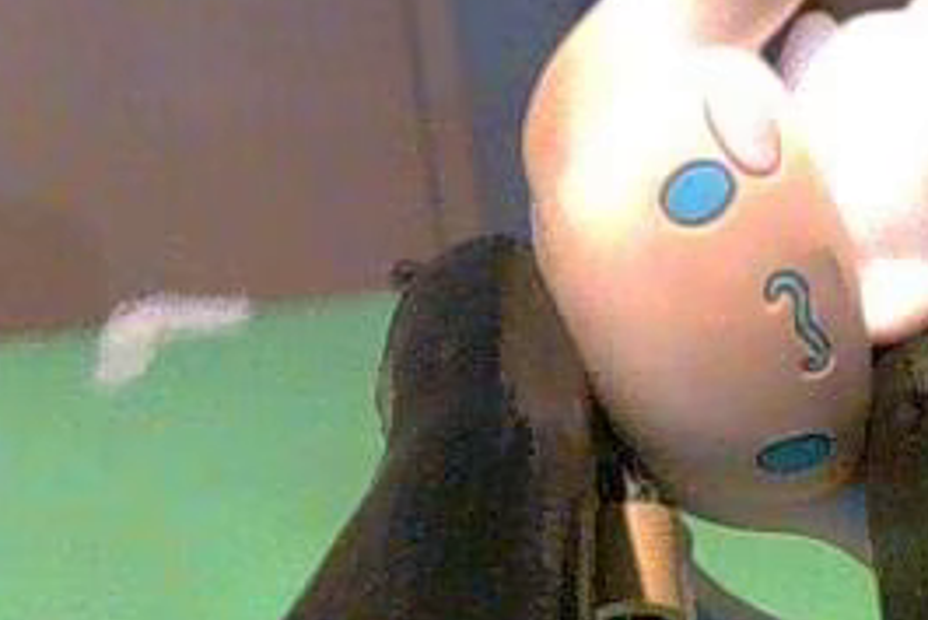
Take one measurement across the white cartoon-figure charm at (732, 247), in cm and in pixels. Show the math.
Physical size ≈ 3.1 cm
Opposite edges: (613, 419), (898, 11)
Size in the image = sqrt((898 - 613)^2 + (419 - 11)^2) = 498 px
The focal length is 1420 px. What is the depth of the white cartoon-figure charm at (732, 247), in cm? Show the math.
Distance = focal length * physical size / size in the image = 1420 * 3.1 / 498 = 8.8 cm
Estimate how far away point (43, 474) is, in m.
0.399
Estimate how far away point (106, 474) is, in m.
0.396
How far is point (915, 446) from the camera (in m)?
0.079
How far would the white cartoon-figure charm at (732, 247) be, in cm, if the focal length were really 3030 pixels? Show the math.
Distance = focal length * physical size / size in the image = 3030 * 3.1 / 498 = 18.9 cm
